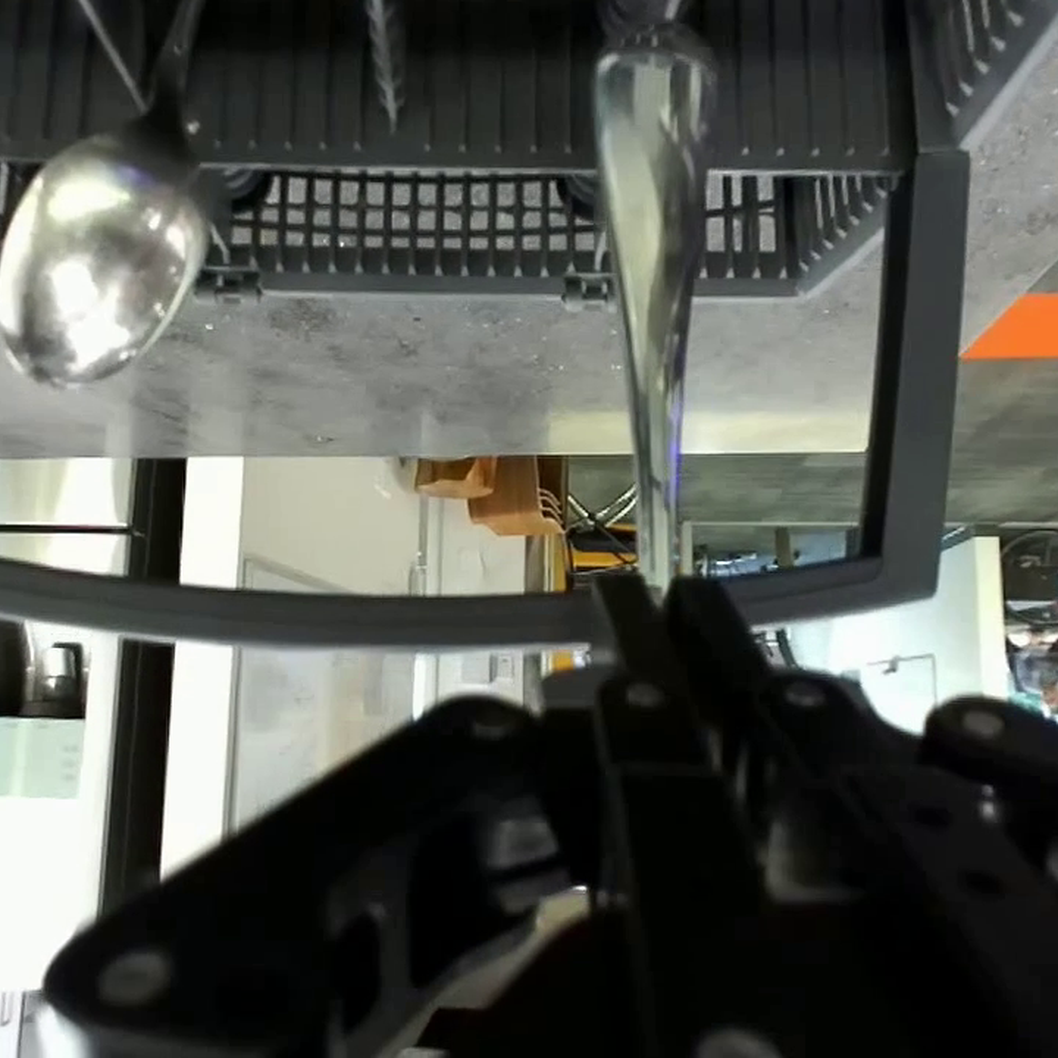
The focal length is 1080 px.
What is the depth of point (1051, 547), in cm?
661.6
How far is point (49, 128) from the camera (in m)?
0.223
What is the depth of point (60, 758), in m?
2.490
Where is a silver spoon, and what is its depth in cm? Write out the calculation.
Location: (100, 256)
Endpoints: (44, 166), (209, 219)
Size in pixels = sqrt((209 - 44)^2 + (219 - 166)^2) = 173 px
Physical size: about 3.3 cm
Distance = focal length * physical size / size in pixels = 1080 * 3.3 / 173 = 20.6 cm
